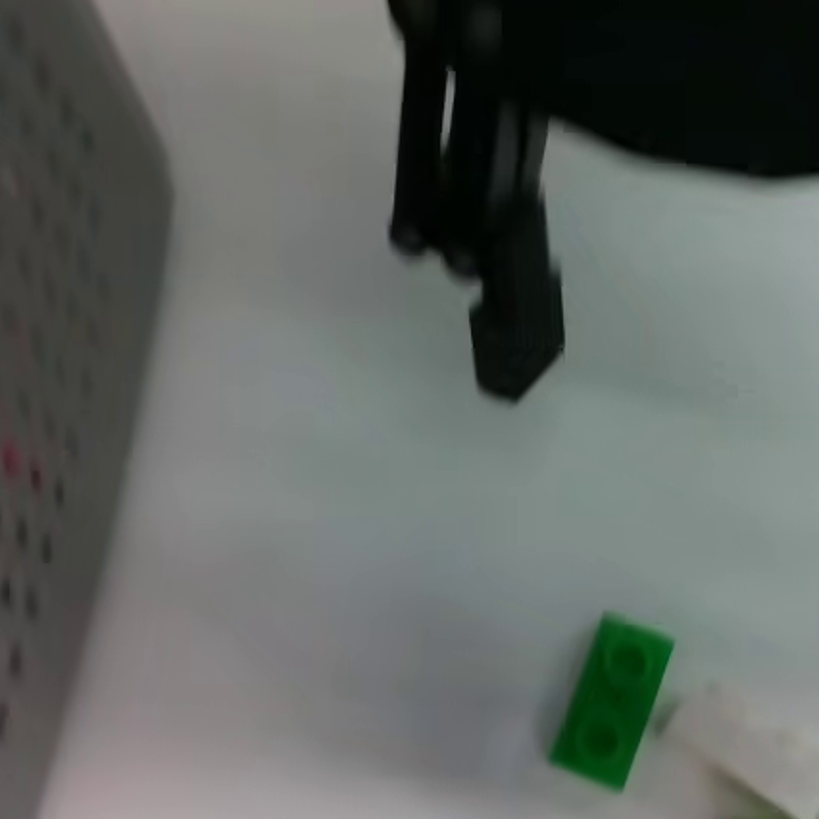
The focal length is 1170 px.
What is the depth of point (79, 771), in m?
0.231
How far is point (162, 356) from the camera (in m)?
0.256
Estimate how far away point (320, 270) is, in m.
0.264
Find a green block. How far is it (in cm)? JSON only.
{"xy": [625, 666], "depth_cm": 22.9}
